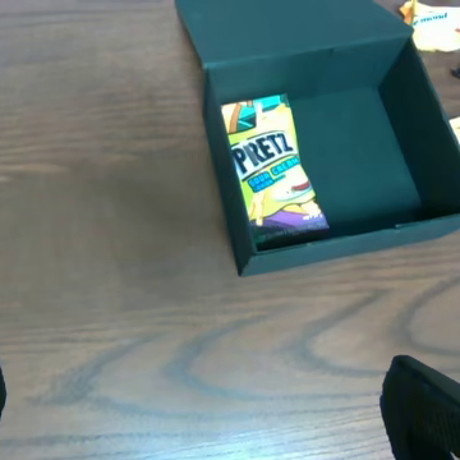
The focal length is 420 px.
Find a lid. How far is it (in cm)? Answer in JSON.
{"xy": [242, 30], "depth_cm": 41.0}
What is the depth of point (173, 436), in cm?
35.5
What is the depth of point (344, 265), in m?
0.40
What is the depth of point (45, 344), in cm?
37.9
